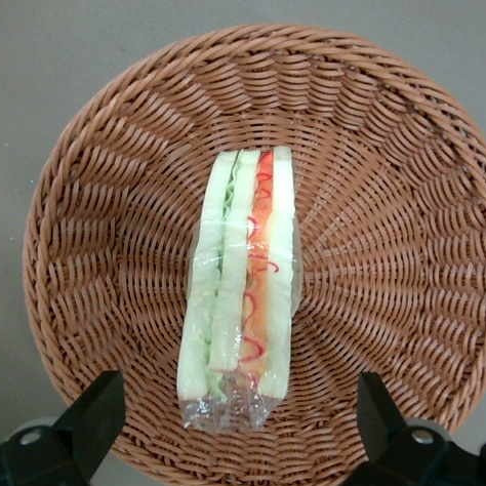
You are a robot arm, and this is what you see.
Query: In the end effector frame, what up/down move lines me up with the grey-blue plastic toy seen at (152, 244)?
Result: Not visible.
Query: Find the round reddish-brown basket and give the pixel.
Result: (404, 205)
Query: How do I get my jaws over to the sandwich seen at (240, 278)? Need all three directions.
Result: Left by 0.00 m, then up by 0.03 m, then forward by 0.03 m.
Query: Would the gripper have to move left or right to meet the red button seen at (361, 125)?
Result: Not in this picture.
